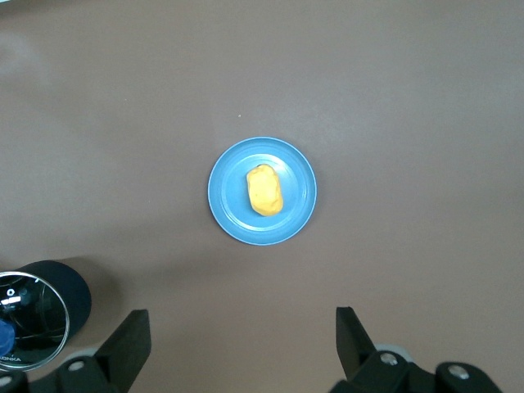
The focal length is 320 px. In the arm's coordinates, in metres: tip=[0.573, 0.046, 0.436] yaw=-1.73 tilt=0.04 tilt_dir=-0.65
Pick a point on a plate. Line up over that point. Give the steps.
Plate: pixel (251, 228)
Where the gripper would land: (252, 210)
Error right in the image ≈ -0.002 m
Error up in the image ≈ -0.035 m
Image right, in the arm's axes = (cos(yaw), sin(yaw)) = (cos(-1.73), sin(-1.73)) = (-0.159, -0.987)
Image up, in the arm's axes = (-sin(yaw), cos(yaw)) = (0.987, -0.159)
Move = error right × image right + error up × image up = -0.002 × (-0.159, -0.987) + (-0.035) × (0.987, -0.159) = (-0.034, 0.008) m
New position = tip + move = (0.573, 0.046) + (-0.034, 0.008) = (0.539, 0.054) m
Length of the move = √((-0.034)² + 0.008²) = 0.035 m
Lined up before the move (within 0.02 m)? 0.035 ≥ 0.02, so no
